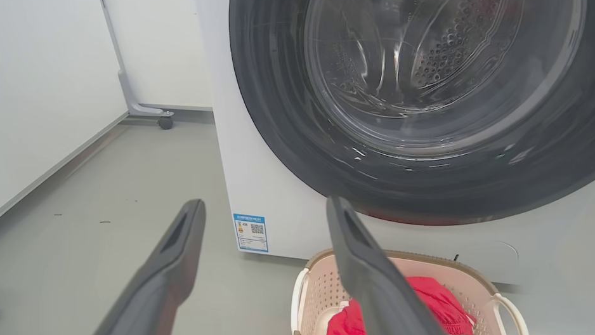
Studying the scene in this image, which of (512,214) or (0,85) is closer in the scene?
(512,214)

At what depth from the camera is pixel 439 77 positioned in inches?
18.27

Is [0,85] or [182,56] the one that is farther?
[182,56]

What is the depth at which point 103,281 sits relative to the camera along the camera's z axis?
527 mm

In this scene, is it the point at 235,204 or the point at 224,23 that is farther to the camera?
the point at 235,204

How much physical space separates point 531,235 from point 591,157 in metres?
0.227

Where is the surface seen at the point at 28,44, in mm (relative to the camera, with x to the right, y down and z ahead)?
(-696, -322, 716)

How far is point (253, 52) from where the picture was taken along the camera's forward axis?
425 millimetres

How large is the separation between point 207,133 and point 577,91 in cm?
96.8

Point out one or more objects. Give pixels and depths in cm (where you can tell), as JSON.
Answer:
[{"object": "blue label", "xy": [250, 232], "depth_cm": 65.9}, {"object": "basket", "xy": [490, 323]}, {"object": "door", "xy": [274, 89], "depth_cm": 45.1}]

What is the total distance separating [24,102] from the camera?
71.9cm

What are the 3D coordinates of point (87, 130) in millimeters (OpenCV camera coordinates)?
(-699, -125, 959)

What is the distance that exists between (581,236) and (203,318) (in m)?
0.976

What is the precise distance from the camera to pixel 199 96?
1114mm

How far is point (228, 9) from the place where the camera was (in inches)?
16.25

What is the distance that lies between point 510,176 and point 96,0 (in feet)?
3.869

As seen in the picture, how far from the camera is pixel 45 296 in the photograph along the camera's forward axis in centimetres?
48.2

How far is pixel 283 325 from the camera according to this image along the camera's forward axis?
53.5cm
